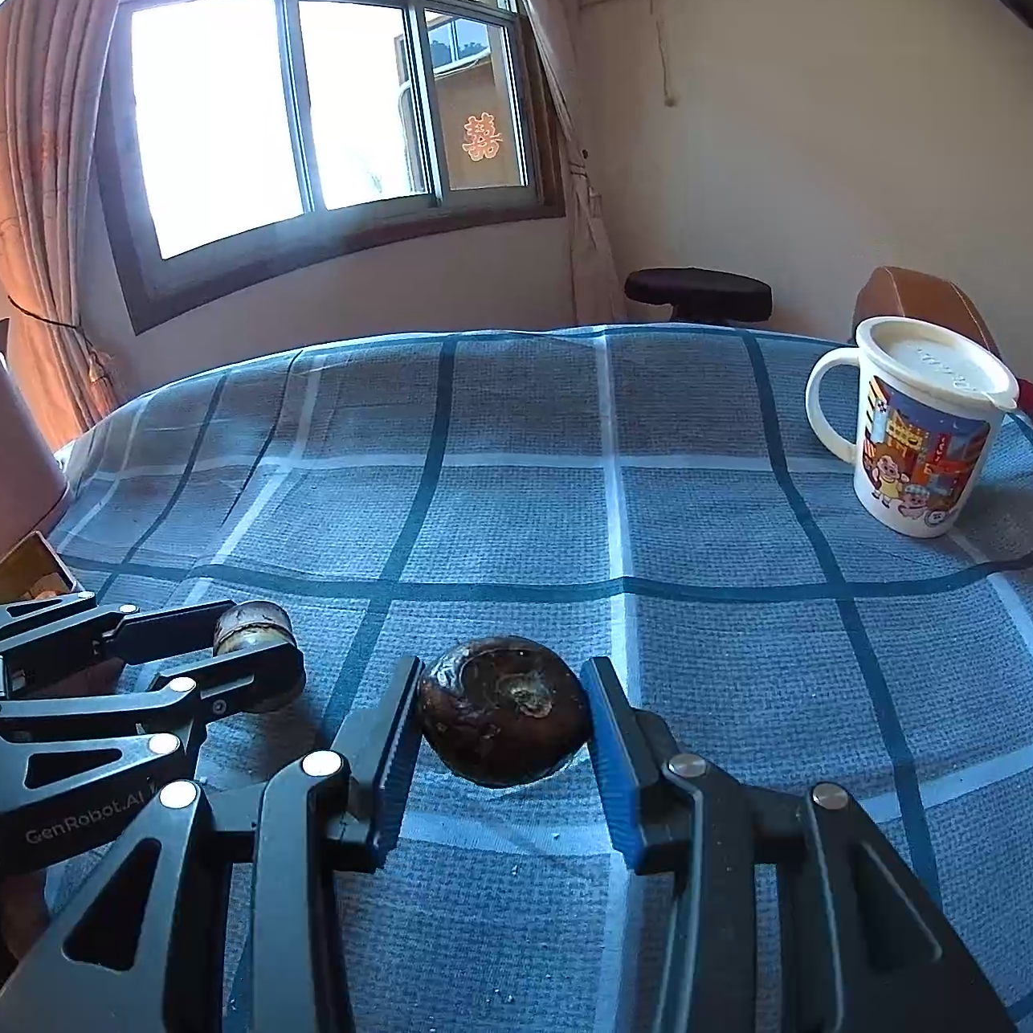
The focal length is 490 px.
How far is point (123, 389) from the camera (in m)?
0.819
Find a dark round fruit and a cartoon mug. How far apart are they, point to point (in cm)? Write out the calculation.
Dark round fruit: at (504, 716), depth ≈ 9.9 cm
Cartoon mug: at (920, 455), depth ≈ 17.1 cm
Difference in the image plane ≈ 21.7 cm
Depth difference = 17.1 − 9.9 = 7.2 cm
Straight-line distance = √(difference in the image plane² + depth difference²) = √(21.7² + 7.2²) = 22.9 cm
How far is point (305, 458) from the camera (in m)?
0.315
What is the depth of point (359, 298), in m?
1.326
